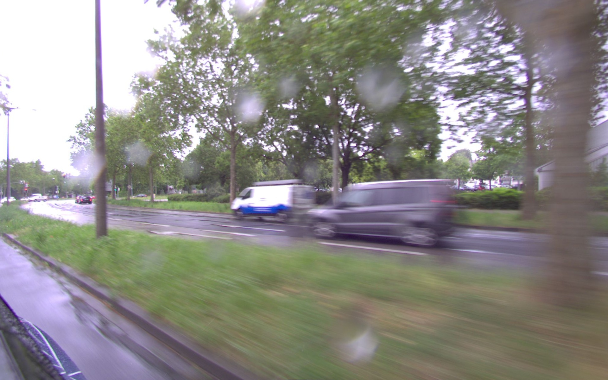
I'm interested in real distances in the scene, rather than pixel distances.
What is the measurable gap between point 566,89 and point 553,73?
20cm

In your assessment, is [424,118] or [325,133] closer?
[424,118]

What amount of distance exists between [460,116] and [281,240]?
1474 cm

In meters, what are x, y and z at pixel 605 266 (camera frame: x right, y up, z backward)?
(5.76, -1.42, -5.95)

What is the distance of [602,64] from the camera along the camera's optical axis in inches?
105

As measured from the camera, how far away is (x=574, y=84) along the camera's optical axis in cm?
279

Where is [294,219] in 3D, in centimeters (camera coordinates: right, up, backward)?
(-23, -149, -1580)

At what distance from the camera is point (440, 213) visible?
802cm

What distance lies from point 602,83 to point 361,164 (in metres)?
31.0

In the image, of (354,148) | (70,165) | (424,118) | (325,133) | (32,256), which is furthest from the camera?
(70,165)

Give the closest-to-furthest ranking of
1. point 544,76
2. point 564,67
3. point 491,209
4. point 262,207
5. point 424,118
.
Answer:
point 564,67 → point 544,76 → point 491,209 → point 262,207 → point 424,118

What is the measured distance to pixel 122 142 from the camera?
125 feet

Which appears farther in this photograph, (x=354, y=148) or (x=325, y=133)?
(x=354, y=148)

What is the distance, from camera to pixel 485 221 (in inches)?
291

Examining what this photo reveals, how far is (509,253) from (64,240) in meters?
11.3

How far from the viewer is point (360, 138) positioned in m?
31.5

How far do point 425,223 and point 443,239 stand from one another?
0.57m

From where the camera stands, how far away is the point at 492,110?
1804 cm

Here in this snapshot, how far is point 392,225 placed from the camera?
28.8ft

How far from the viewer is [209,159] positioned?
4797cm

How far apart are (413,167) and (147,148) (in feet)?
97.2

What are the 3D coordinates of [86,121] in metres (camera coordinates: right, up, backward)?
(-40.53, 12.52, -60.17)

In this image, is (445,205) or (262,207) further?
(262,207)
